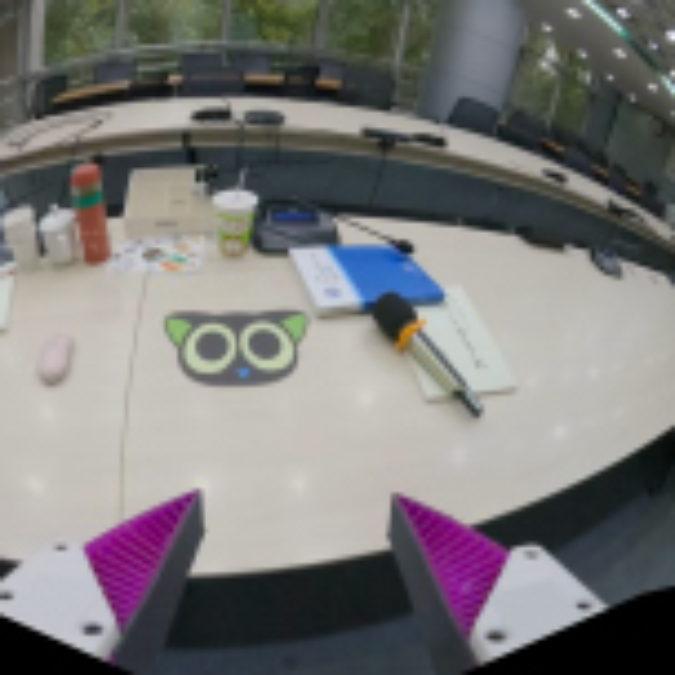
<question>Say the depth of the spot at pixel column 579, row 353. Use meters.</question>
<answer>0.840</answer>
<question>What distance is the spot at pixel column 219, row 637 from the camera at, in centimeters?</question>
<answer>84.6</answer>
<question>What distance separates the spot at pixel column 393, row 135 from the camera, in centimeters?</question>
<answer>181.3</answer>
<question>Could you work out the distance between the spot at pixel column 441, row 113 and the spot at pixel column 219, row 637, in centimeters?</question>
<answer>459.6</answer>
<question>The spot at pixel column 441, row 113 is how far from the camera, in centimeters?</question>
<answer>362.7</answer>
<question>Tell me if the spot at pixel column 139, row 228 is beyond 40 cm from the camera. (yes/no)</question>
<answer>Yes.</answer>
